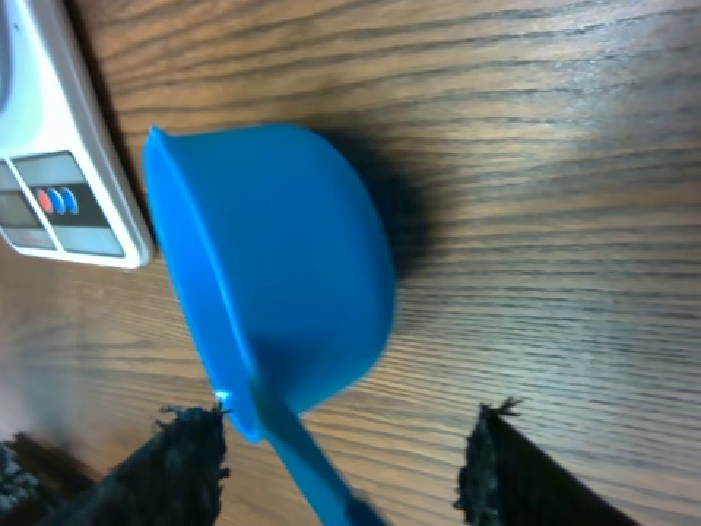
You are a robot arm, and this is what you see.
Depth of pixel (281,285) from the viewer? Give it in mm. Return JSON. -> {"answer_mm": 109}
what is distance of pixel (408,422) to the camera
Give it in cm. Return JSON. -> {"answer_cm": 18.8}
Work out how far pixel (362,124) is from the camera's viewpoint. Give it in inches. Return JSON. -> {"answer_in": 5.8}
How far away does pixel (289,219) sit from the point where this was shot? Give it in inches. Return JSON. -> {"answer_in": 4.5}
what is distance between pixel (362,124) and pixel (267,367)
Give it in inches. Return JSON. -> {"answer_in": 3.2}
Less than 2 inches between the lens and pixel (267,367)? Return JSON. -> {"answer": false}
